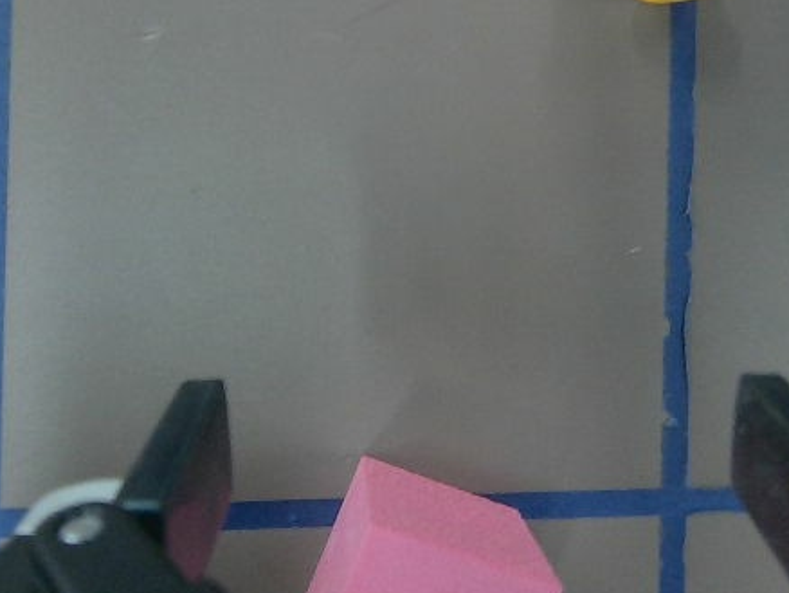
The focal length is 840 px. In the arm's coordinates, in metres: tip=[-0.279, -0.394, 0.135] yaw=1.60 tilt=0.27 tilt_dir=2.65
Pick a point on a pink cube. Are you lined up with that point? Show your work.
Pink cube: pixel (426, 557)
Spot straight below the gripper: (407, 322)
Gap right in the picture ≈ -0.002 m
Gap up in the picture ≈ -0.058 m
Picture right, in the arm's axes = (cos(yaw), sin(yaw)) = (cos(1.60), sin(1.60)) = (-0.029, 1.000)
Picture up, in the arm's axes = (-sin(yaw), cos(yaw)) = (-1.000, -0.029)
Move = gap right × picture right + gap up × picture up = -0.002 × (-0.029, 1.000) + (-0.058) × (-1.000, -0.029) = (0.058, 0.000) m
Goal = tip + move = (-0.279, -0.394) + (0.058, 0.000) = (-0.221, -0.394) m
Distance to move = √(0.058² + 0.000²) = 0.058 m
Lined up (within 0.02 m)? 0.058 ≥ 0.02, so no
